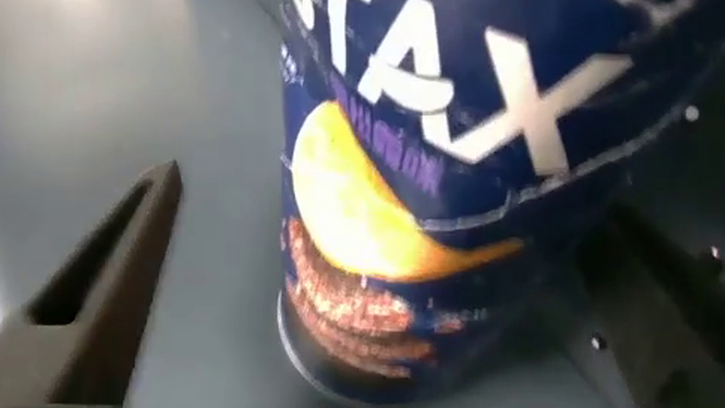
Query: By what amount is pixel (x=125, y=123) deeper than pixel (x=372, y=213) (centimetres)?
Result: 14 cm
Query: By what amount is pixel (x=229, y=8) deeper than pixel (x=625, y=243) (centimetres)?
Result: 18 cm
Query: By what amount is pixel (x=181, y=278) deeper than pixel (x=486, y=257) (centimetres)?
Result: 11 cm
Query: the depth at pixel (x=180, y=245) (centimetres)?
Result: 19 cm
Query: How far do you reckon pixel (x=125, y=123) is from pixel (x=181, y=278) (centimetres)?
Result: 8 cm
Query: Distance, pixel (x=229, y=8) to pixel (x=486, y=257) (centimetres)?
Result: 25 cm
